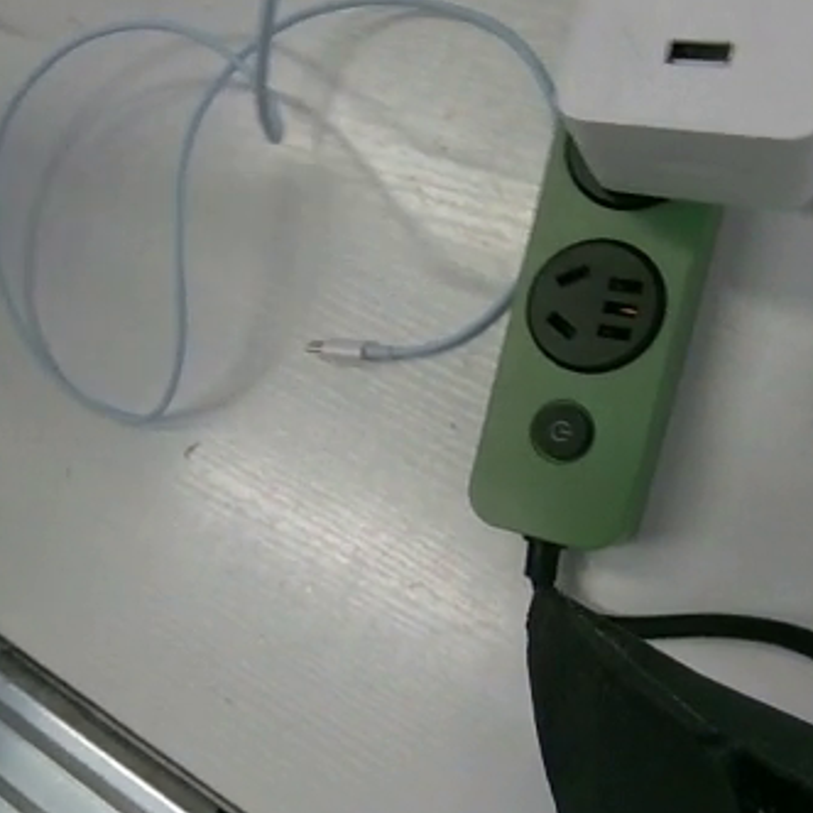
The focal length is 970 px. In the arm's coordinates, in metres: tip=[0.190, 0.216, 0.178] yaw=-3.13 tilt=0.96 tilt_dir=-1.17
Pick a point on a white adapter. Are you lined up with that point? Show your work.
White adapter: pixel (699, 82)
Where the gripper would land, going straight down: (519, 547)
Gap right in the image: about 0.056 m
Gap up in the image: about 0.100 m
Image right, in the arm's axes = (cos(yaw), sin(yaw)) = (cos(-3.13), sin(-3.13)) = (-1.000, -0.012)
Image up, in the arm's axes = (-sin(yaw), cos(yaw)) = (0.012, -1.000)
Move = gap right * image right + gap up * image up = 0.056 * (-1.000, -0.012) + 0.100 * (0.012, -1.000) = (-0.055, -0.101) m
New position = tip + move = (0.190, 0.216) + (-0.055, -0.101) = (0.135, 0.115) m
Length of the move = sqrt((-0.055)^2 + (-0.101)^2) = 0.115 m
Lined up (within 0.02 m)? 0.115 >= 0.02, so no
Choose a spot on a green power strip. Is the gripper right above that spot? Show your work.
Green power strip: pixel (613, 275)
Where the gripper would land, going straight down: (519, 547)
Gap right in the image: about 0.029 m
Gap up in the image: about 0.075 m
Image right, in the arm's axes = (cos(yaw), sin(yaw)) = (cos(-3.13), sin(-3.13)) = (-1.000, -0.012)
Image up, in the arm's axes = (-sin(yaw), cos(yaw)) = (0.012, -1.000)
Move = gap right * image right + gap up * image up = 0.029 * (-1.000, -0.012) + 0.075 * (0.012, -1.000) = (-0.028, -0.075) m
New position = tip + move = (0.190, 0.216) + (-0.028, -0.075) = (0.162, 0.141) m
Length of the move = sqrt((-0.028)^2 + (-0.075)^2) = 0.080 m
Lined up (within 0.02 m)? 0.080 >= 0.02, so no
